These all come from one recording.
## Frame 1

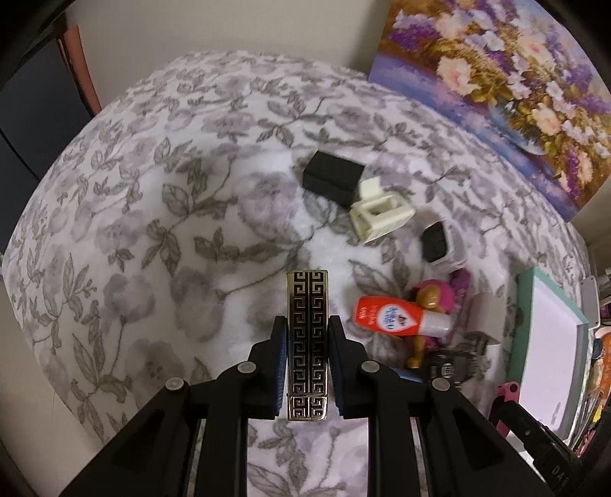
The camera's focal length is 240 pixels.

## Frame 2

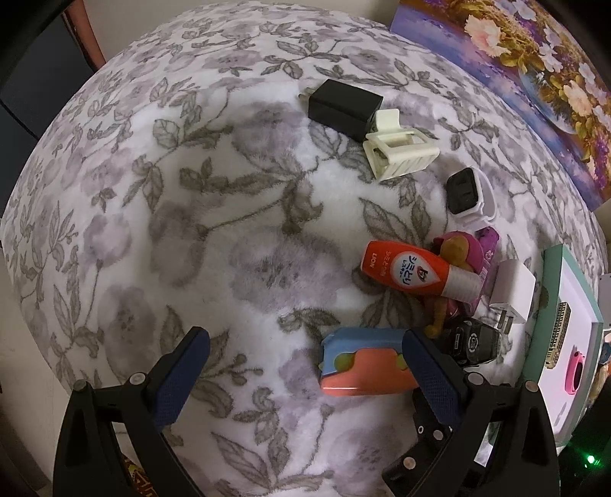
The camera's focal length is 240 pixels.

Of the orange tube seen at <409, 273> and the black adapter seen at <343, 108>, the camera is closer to the orange tube.
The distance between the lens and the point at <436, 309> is 12.7 centimetres.
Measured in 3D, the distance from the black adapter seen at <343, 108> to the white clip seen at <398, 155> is 5.6 centimetres.
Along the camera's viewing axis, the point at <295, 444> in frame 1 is 14.4 centimetres out.
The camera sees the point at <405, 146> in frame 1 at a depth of 26.9 centimetres.
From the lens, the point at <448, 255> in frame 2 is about 12.3 centimetres away.
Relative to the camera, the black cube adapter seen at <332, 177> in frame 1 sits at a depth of 20.1 centimetres.
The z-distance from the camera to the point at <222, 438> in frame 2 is 12.2 centimetres.
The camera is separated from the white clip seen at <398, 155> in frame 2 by 13.7 centimetres.
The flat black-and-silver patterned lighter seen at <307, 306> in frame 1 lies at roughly 11.8 centimetres from the camera.
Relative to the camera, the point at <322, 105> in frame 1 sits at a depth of 28.6 centimetres.
